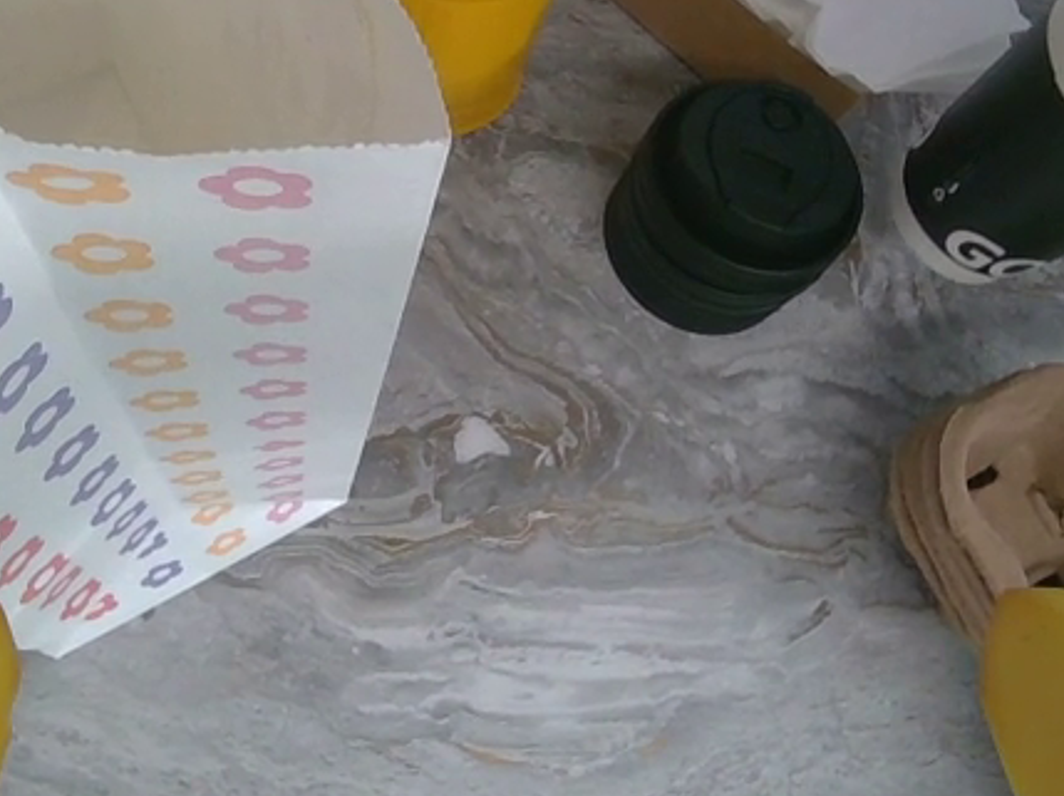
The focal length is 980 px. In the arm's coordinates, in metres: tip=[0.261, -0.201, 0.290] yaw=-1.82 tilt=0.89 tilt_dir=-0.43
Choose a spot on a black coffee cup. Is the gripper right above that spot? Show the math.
Black coffee cup: pixel (735, 202)
Spot straight below the gripper: (327, 702)
Offset right in the image ≈ 0.134 m
Offset up in the image ≈ 0.170 m
Image right, in the arm's axes = (cos(yaw), sin(yaw)) = (cos(-1.82), sin(-1.82)) = (-0.247, -0.969)
Image up, in the arm's axes = (-sin(yaw), cos(yaw)) = (0.969, -0.247)
Move = offset right · image right + offset up · image up = 0.134 · (-0.247, -0.969) + 0.170 · (0.969, -0.247) = (0.132, -0.172) m
Goal = tip + move = (0.261, -0.201) + (0.132, -0.172) = (0.393, -0.373) m
Length of the move = √(0.132² + (-0.172)²) = 0.217 m
Lined up (within 0.02 m)? 0.217 ≥ 0.02, so no
